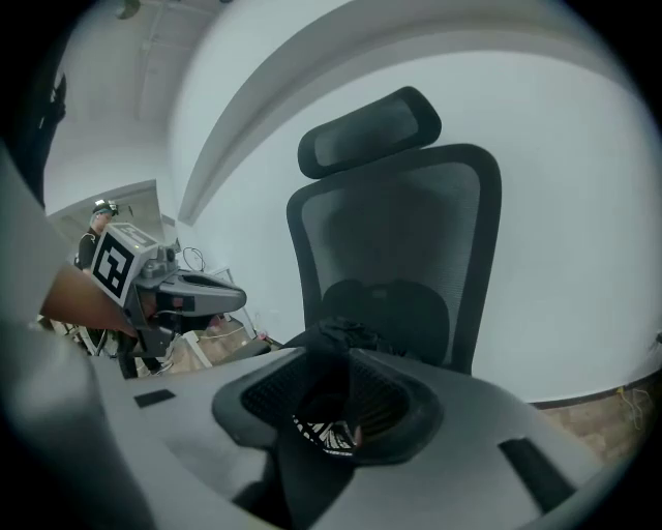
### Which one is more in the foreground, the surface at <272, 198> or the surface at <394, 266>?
the surface at <394, 266>

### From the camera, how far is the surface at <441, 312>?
27.5 cm

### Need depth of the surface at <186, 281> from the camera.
16.5 cm

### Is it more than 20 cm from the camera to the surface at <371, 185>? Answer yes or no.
yes

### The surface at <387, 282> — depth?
33.9 cm

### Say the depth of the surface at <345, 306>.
39.9 cm

